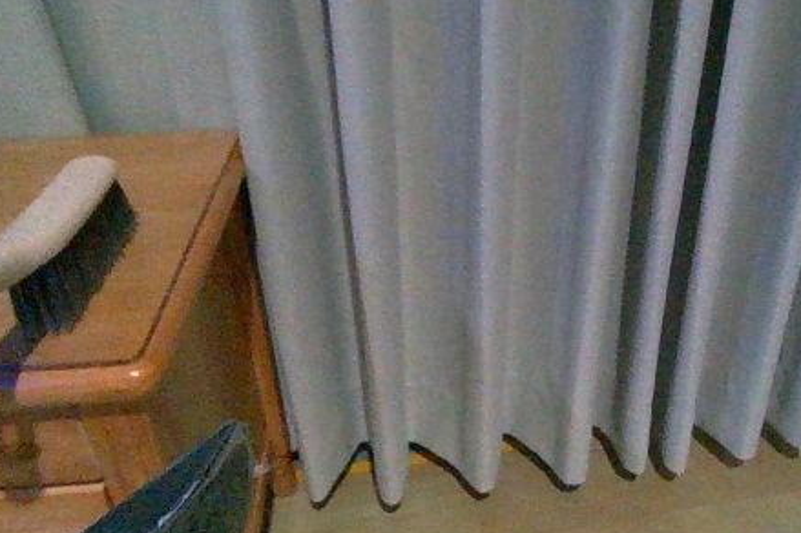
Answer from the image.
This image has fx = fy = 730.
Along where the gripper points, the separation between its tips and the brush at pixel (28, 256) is 29.1 cm.
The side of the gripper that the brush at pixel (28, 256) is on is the left.
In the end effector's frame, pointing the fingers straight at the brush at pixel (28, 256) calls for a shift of 27.1 cm to the left and 12.4 cm down.
